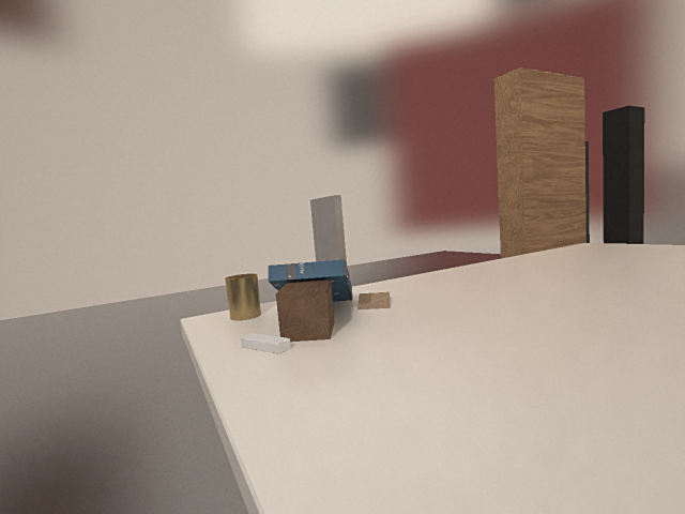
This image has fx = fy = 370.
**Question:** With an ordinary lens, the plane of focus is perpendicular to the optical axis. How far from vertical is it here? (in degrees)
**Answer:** 6 degrees

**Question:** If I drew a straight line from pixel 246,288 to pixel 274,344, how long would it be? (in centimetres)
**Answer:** 18 cm

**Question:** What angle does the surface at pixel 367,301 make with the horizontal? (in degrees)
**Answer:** 15 degrees

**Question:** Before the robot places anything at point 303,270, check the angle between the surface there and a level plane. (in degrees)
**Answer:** 65 degrees

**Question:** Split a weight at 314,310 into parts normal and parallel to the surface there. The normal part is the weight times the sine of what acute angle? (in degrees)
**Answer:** 0 degrees

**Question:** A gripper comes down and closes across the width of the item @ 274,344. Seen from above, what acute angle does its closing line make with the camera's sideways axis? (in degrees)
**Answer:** 57 degrees

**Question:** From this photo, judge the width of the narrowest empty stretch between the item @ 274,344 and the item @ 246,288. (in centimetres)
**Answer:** 12 cm

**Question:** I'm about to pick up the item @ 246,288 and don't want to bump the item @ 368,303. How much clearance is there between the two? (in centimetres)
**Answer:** 16 cm

